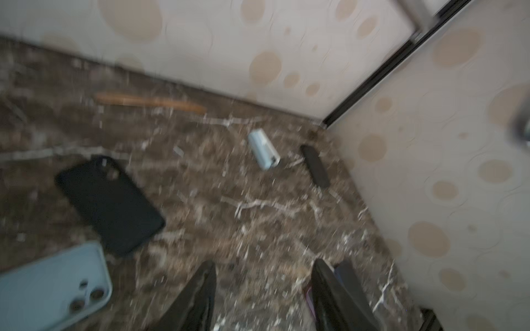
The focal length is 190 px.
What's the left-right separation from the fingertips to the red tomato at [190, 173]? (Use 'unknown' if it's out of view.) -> unknown
how far ahead of the gripper tips is the black case at [109, 203] along its axis
(Use 'unknown' if it's out of view.) -> 16.4 cm
